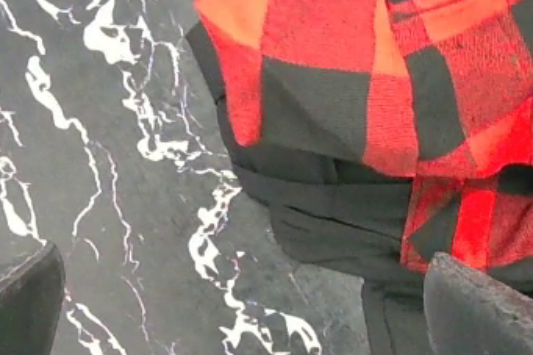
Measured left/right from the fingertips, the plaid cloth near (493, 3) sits 10 centimetres to the right.
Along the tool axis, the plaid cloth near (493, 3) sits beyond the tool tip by 12 centimetres.
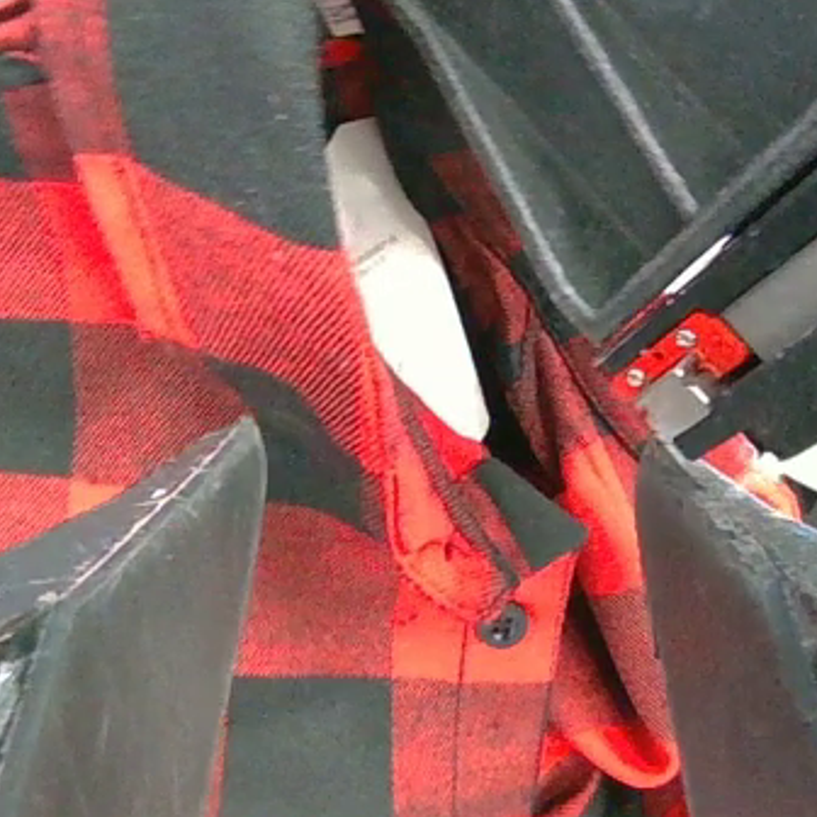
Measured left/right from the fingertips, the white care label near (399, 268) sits 1 centimetre to the left.
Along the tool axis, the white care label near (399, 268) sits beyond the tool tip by 6 centimetres.
